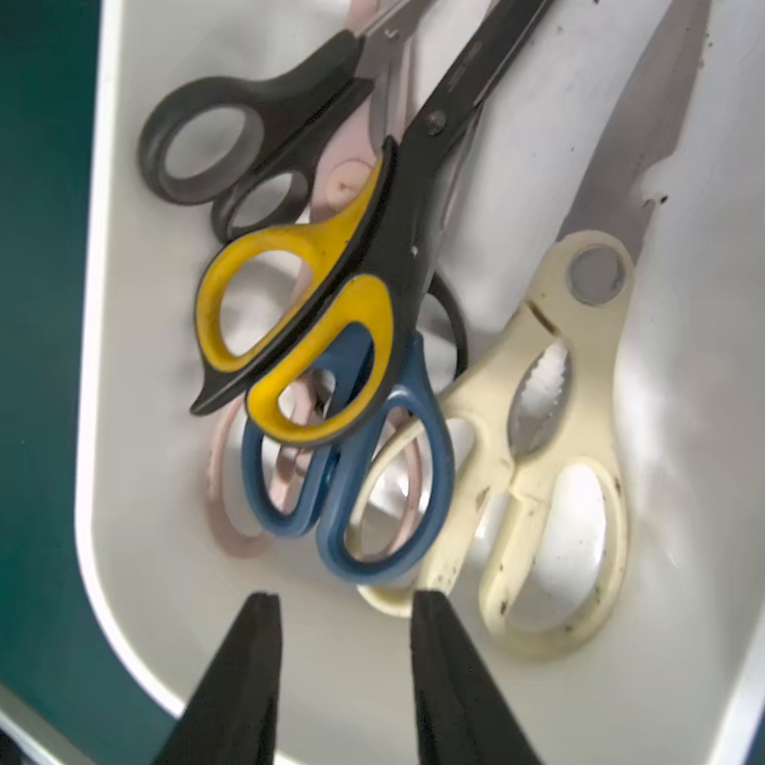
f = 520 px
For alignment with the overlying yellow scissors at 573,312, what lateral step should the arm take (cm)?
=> 7.1 centimeters right
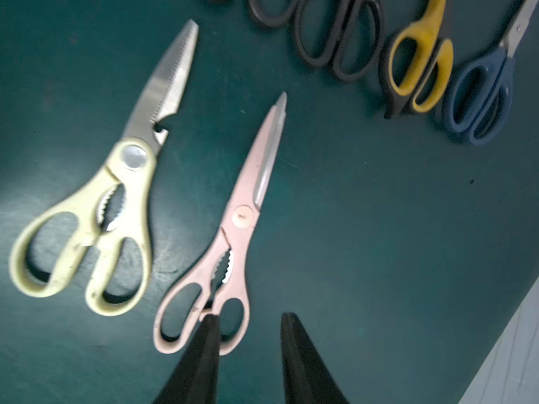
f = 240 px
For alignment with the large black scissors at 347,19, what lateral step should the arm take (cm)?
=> 7.4 centimeters right
